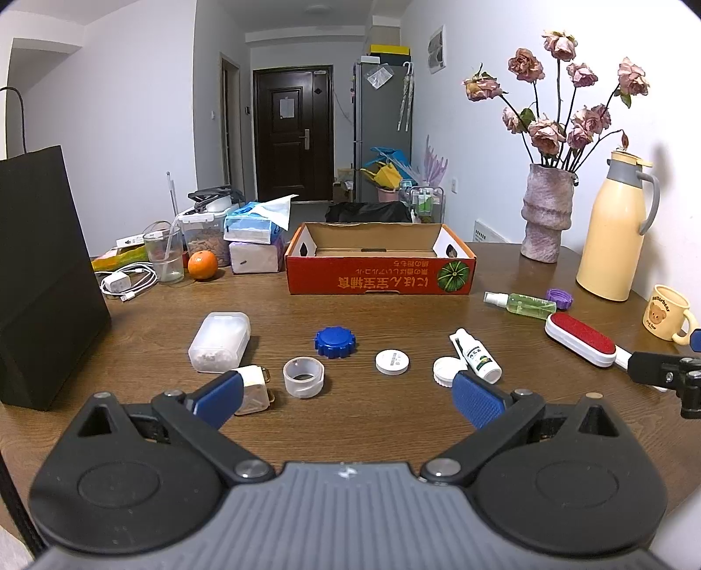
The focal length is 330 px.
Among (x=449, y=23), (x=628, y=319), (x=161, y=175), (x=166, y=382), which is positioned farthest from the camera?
(x=161, y=175)

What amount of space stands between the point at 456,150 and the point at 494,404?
210.1cm

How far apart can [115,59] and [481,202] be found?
3.304 m

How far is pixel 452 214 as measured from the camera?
6.712ft

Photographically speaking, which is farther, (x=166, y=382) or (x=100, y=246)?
(x=100, y=246)

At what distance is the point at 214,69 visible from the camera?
8.327ft

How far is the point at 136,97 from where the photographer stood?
2.052m

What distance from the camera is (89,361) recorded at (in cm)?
36.8

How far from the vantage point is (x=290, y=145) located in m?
4.408

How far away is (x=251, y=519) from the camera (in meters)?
0.044

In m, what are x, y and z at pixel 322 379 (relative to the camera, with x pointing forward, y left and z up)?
(0.346, 0.029, -0.094)

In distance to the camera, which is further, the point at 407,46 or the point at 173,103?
the point at 407,46

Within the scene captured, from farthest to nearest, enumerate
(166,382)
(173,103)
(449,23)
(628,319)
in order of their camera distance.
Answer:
(173,103)
(449,23)
(628,319)
(166,382)

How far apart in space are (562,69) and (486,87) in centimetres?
70.0

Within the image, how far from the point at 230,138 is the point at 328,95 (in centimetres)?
157.9

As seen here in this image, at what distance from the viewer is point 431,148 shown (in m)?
2.353

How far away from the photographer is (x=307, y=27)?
11.133 feet

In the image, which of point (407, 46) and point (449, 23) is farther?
point (407, 46)

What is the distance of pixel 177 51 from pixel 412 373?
10.070ft

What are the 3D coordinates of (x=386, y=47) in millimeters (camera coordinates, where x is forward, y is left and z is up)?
(2578, -367, 2433)

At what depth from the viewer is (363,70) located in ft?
8.435

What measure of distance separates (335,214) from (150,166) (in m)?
1.944

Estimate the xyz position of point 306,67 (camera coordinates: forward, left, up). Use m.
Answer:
(3.864, 0.618, 3.215)
